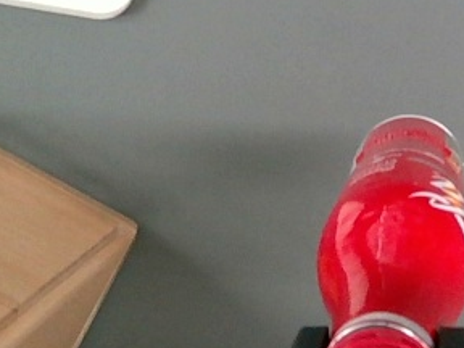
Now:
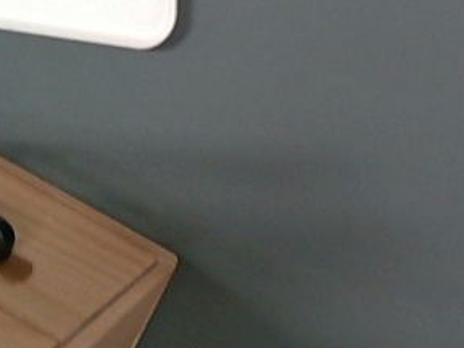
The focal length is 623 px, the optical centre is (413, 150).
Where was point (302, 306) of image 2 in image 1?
[262, 275]
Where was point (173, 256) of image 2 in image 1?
[133, 224]
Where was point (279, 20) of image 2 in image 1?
out of view
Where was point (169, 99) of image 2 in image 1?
[129, 67]
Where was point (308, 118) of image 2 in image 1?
[269, 88]
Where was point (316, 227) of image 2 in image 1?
[277, 197]
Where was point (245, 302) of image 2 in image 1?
[206, 270]
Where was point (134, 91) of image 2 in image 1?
[93, 58]
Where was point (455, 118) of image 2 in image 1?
[414, 90]
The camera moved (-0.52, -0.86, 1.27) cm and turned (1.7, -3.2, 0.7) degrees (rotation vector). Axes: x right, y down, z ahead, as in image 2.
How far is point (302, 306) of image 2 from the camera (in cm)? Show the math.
Same point in image 1: (262, 275)
Lens distortion: small
Corrected for the turn = (262, 275) rotated by (-1.7, 3.2, -0.7) degrees = (299, 294)
Shift in y = 294 - 306 = -12 px
Pixels from centre = 294 - 150 = 144 px
Depth = (focal length * move down - pixels from centre * move ahead) / shift = (623 * (-0.86) - 144 * 1.27) / (-12) = (-535.78 - 182.88) / (-12) = -718.66 / (-12) = 59.9 cm
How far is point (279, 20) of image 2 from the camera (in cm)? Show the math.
Same point in image 1: out of view, so can't triangulate
Estimated depth ~ 53.9 cm
